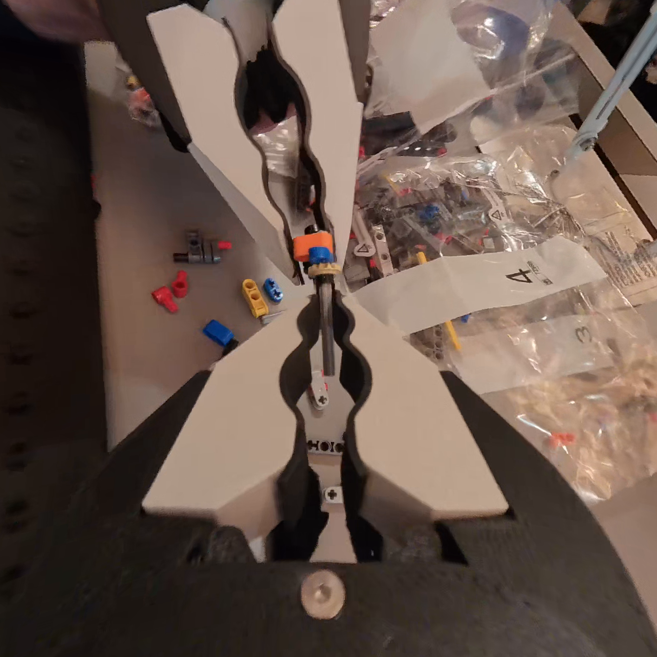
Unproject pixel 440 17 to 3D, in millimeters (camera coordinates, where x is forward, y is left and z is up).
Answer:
(195, -58, 159)

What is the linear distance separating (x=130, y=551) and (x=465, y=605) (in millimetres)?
49

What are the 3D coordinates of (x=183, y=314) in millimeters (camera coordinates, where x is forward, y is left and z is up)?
(210, 81, 7)

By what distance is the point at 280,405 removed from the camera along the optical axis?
3.29 inches

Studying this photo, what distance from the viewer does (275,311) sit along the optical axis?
0.752 feet

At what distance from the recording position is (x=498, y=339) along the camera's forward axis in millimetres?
259

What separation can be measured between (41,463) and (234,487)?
0.13 m

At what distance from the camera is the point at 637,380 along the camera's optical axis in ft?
0.77

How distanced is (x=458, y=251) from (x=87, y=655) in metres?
0.26

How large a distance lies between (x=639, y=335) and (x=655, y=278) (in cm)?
9.3

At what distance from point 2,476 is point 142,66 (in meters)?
0.16

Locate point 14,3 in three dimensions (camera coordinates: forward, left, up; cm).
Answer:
(19.5, 16.1, 16.6)

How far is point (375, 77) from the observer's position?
23.9 centimetres

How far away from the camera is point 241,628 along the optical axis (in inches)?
1.79

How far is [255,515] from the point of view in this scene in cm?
6.7

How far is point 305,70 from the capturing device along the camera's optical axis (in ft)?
0.45

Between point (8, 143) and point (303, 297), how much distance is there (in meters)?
0.18

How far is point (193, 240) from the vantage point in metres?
0.22
